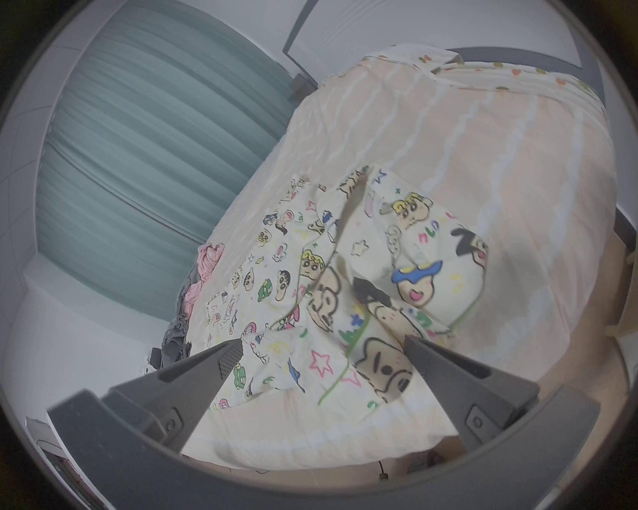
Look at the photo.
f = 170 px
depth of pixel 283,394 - 7 inches.
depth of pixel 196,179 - 49 inches.
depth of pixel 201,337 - 19 inches.
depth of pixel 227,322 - 14 inches.
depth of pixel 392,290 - 5 inches.
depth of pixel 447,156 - 6 inches.
